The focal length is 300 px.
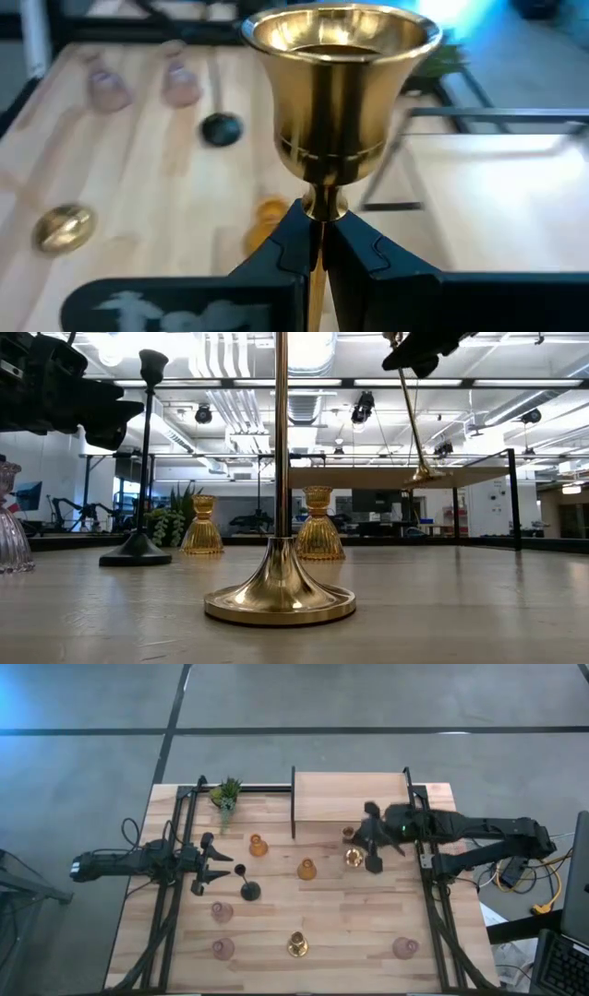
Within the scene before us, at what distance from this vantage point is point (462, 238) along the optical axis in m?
0.24

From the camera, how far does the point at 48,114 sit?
0.47 metres

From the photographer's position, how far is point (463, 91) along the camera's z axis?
57.2 cm

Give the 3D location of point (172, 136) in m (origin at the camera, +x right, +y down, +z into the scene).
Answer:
(-0.188, -0.042, 0.467)

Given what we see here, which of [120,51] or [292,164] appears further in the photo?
[120,51]

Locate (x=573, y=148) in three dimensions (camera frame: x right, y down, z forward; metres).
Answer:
(0.292, -0.015, 0.308)

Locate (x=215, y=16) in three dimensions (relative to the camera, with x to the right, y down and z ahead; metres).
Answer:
(-0.174, -0.331, 0.674)

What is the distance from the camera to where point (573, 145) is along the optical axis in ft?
1.02

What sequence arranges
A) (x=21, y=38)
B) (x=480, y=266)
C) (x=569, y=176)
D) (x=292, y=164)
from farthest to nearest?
1. (x=21, y=38)
2. (x=569, y=176)
3. (x=480, y=266)
4. (x=292, y=164)

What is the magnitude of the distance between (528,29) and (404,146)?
3310 mm

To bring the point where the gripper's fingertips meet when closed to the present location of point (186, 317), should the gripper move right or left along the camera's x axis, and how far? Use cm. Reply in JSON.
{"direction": "left", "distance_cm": 2.3}

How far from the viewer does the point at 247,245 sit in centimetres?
36.5

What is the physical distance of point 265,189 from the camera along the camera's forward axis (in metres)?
0.42

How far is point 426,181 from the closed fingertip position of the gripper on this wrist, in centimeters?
19.5

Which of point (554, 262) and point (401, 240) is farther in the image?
point (401, 240)

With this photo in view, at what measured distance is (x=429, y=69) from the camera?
50.6 cm

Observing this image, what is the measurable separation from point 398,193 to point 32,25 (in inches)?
26.71

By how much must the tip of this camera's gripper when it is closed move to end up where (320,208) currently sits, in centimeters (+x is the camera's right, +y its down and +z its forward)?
(-0.3, -0.6, -2.2)

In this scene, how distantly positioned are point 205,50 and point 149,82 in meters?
0.14

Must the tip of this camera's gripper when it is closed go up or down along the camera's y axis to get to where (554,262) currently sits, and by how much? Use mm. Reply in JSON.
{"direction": "down", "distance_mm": 58}

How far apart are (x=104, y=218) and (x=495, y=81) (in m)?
2.52

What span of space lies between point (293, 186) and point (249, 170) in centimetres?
6.9

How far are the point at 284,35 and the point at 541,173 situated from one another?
1.045 feet

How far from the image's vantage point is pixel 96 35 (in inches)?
23.44

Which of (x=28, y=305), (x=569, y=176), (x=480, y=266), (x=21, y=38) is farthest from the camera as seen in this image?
(x=21, y=38)

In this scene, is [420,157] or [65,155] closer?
[420,157]

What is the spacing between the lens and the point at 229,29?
638mm
